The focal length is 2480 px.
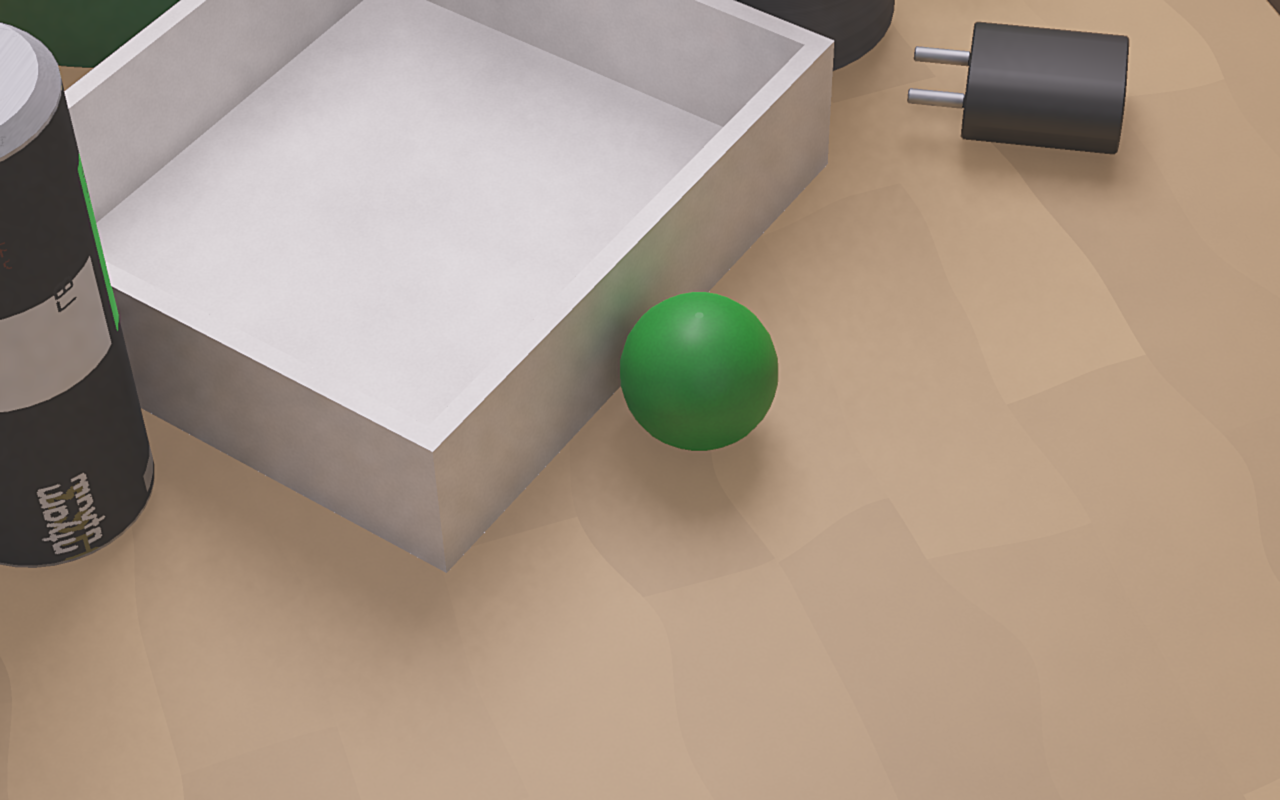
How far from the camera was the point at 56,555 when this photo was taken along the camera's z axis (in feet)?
1.963

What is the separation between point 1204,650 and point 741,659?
109 mm

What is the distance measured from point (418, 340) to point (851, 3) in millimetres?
163

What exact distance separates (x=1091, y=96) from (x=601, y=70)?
142 mm

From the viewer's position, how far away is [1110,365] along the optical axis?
2.120 feet

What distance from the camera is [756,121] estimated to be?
0.648m

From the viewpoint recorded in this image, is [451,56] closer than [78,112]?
No

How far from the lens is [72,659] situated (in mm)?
586

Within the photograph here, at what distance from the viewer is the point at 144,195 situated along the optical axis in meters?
0.693

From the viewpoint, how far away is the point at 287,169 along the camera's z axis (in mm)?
699

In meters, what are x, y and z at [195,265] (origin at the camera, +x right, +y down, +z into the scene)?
(-0.121, -0.037, 0.673)

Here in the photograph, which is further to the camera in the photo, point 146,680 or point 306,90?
point 306,90

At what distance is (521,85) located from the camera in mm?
723

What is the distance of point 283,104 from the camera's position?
0.719 meters

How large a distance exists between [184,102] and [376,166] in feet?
0.186

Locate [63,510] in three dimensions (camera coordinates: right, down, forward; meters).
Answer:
(-0.137, 0.026, 0.588)

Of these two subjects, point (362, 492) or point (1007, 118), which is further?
point (1007, 118)
